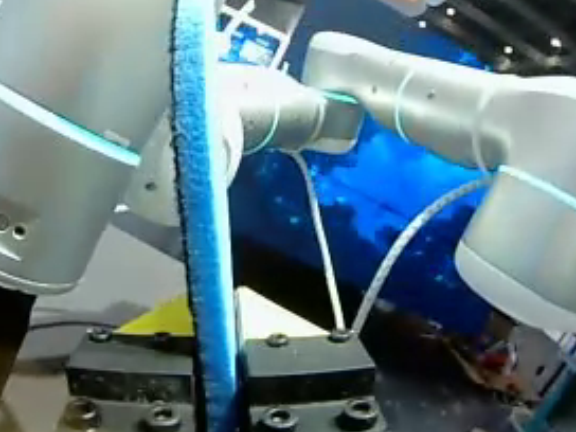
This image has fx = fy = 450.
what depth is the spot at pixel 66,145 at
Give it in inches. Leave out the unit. 6.2
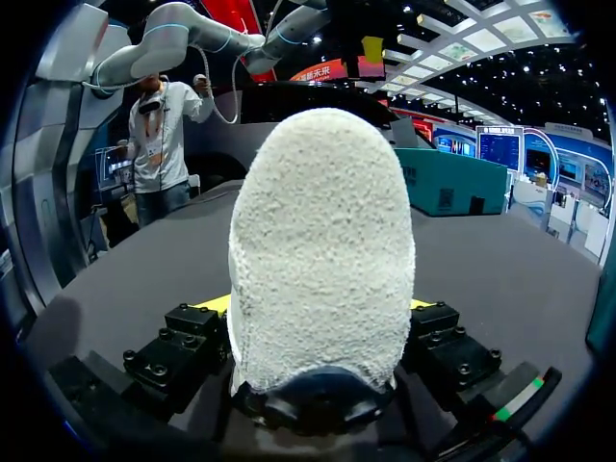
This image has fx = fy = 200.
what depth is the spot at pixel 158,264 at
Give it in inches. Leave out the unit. 8.2
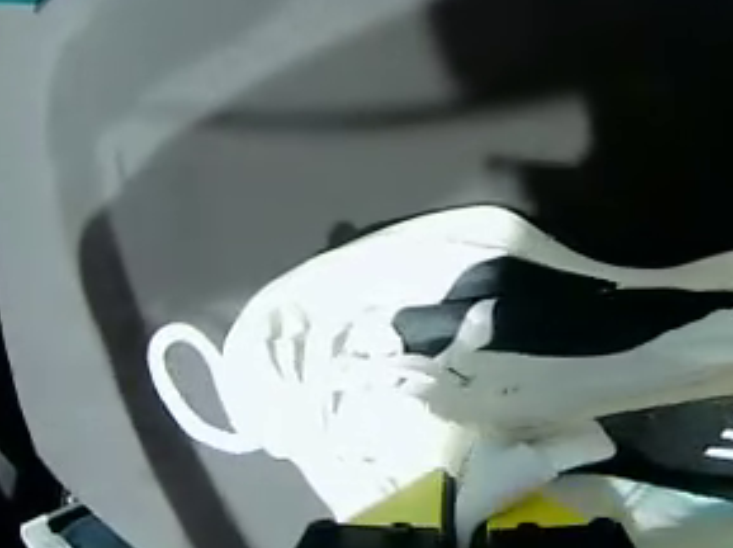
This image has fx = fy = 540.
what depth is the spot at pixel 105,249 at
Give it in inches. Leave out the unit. 15.8
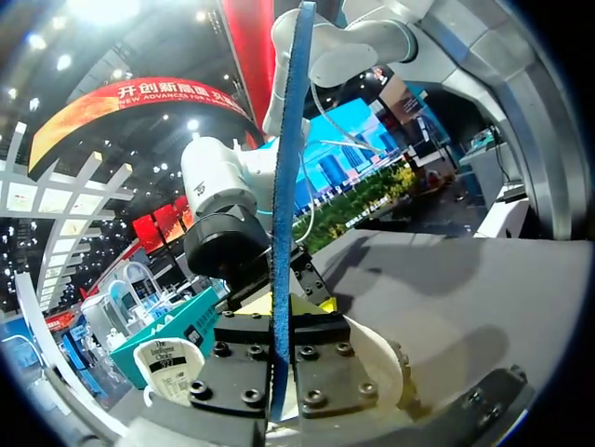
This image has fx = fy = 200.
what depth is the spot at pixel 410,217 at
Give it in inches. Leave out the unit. 99.8
